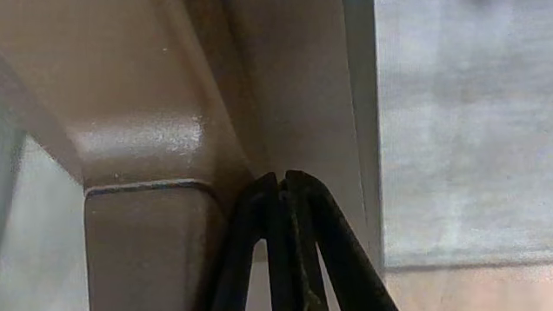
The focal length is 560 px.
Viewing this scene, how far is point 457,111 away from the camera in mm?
1362

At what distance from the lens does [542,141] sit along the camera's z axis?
1286mm

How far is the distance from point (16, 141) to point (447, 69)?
113.6 cm

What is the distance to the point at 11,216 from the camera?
4.741 feet

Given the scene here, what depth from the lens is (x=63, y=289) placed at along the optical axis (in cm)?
132.2

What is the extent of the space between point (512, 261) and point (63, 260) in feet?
3.414

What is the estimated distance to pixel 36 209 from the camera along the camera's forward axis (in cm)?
144.5

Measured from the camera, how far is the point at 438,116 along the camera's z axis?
4.472ft

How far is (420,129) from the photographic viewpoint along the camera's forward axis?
1.354m

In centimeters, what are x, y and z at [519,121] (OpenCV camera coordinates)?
(54.9, -7.5, 132.2)

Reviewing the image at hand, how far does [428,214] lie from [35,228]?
98.4cm

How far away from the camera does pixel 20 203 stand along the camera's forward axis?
1.462 metres

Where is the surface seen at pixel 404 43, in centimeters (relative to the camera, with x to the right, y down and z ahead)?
(32.2, -28.3, 148.3)

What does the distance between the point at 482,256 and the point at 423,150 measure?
28.1 centimetres

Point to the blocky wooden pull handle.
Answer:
(139, 277)
